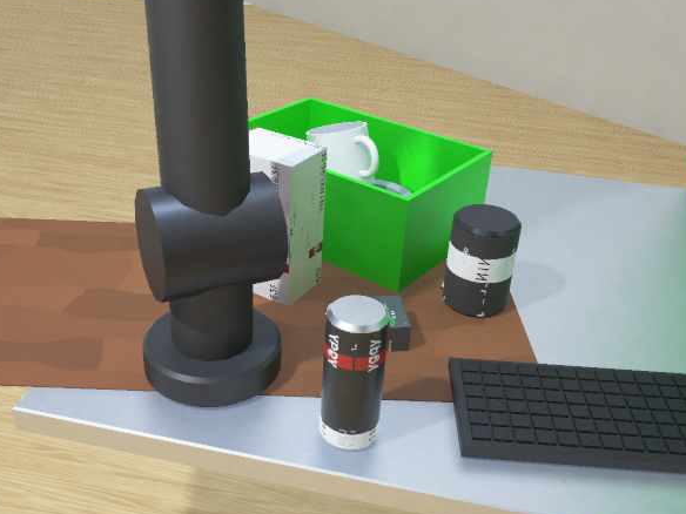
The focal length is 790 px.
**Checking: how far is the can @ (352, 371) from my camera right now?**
65.1 centimetres

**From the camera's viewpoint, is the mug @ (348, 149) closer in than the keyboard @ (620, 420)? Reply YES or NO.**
NO

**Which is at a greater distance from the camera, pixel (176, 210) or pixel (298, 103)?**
pixel (298, 103)

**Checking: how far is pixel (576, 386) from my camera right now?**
76.8 centimetres

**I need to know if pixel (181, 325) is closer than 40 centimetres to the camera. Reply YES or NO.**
NO

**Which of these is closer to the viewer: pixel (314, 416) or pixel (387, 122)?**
pixel (314, 416)

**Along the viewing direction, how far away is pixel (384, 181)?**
107.9 centimetres

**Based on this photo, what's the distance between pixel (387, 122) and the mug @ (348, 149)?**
11.6 centimetres

